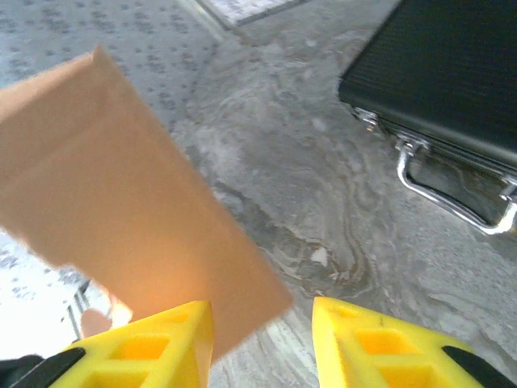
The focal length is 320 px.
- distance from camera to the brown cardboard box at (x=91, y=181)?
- Roughly 8.0 centimetres.
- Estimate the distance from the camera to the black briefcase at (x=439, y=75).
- 24.9 centimetres or so.
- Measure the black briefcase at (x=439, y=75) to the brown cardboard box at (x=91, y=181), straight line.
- Best guess: 26.8 centimetres.
